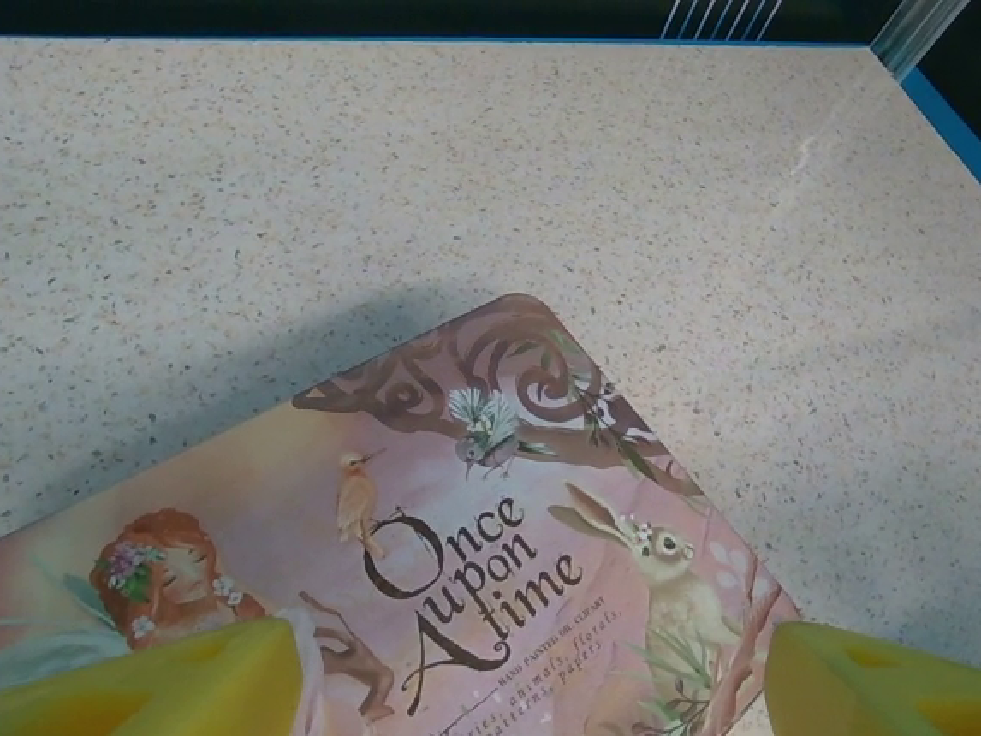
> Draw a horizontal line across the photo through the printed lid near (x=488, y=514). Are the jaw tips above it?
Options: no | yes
no
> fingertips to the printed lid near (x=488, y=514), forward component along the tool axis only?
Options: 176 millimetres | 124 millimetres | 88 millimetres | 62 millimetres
124 millimetres
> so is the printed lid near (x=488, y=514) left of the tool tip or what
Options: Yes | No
Yes
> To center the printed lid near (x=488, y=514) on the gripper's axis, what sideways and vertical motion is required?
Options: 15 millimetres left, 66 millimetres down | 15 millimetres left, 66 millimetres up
15 millimetres left, 66 millimetres down
